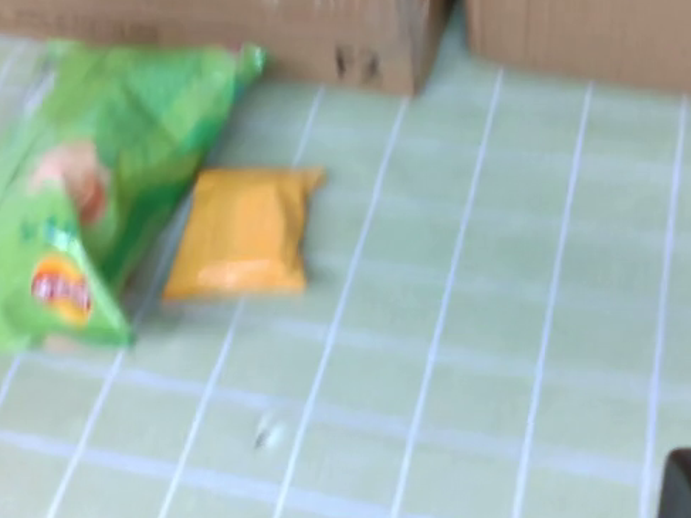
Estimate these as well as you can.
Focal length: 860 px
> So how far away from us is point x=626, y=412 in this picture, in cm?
36.5
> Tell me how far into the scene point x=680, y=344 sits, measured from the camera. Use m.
0.379
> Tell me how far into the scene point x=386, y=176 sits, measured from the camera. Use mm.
452
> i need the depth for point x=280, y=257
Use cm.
40.6
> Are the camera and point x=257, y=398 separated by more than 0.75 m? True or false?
false
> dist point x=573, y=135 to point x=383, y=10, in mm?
119
